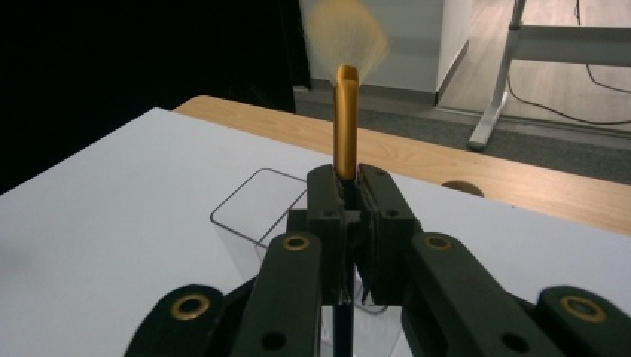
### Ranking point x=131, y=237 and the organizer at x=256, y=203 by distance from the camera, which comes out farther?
It's point x=131, y=237.

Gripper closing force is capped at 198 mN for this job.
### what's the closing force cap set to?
The closing force cap is 198 mN.

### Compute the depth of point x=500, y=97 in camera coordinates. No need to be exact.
It's roughly 155 centimeters from the lens.

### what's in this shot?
A black two-jaw gripper holds a brush with fluffy yellowish bristles above a white-topped table, with a clear, dark-rimmed container behind it.

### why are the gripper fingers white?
They aren't white, the gripper fingers are black.

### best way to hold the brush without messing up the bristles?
Grip it by the handle

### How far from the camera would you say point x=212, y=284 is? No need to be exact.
It's about 30 centimeters away.

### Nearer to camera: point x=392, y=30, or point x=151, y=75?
Closer: point x=151, y=75

